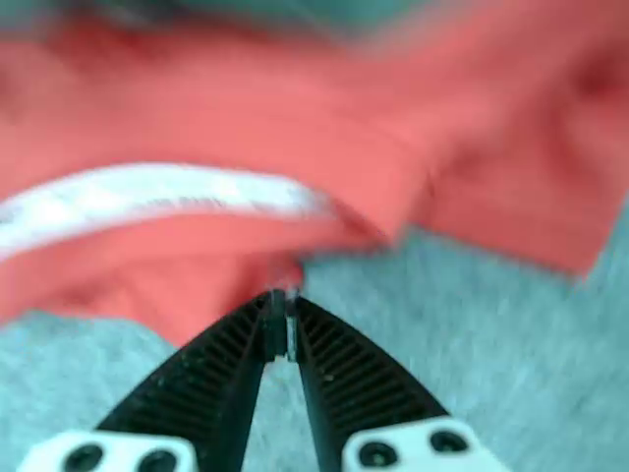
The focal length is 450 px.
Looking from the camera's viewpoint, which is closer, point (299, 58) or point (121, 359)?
point (299, 58)

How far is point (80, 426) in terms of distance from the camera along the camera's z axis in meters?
0.162

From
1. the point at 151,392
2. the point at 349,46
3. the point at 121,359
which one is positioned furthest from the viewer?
the point at 121,359

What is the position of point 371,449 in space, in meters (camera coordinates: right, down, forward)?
(0.012, 0.036, 0.075)

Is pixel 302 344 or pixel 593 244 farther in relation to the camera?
pixel 593 244

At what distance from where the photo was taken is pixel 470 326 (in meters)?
0.146

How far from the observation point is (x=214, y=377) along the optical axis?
95mm

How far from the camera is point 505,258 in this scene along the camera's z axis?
0.139 metres

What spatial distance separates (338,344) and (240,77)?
0.078 meters

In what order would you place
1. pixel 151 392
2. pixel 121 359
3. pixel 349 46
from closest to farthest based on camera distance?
pixel 151 392 < pixel 349 46 < pixel 121 359

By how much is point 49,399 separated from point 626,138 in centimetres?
20.5

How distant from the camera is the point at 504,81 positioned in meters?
0.120

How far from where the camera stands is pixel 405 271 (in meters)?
0.142

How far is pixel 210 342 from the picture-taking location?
10.4 centimetres

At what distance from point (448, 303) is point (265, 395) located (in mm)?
70

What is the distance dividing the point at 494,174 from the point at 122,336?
129 mm

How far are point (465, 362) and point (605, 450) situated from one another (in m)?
0.064

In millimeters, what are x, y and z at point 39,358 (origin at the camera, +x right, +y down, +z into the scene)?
(-91, 44, 155)

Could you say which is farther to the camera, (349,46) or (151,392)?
(349,46)

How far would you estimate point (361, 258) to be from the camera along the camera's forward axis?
0.461 feet

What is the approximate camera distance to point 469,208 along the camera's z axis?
0.134 m

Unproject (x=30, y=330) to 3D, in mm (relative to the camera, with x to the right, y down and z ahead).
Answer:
(-92, 34, 152)
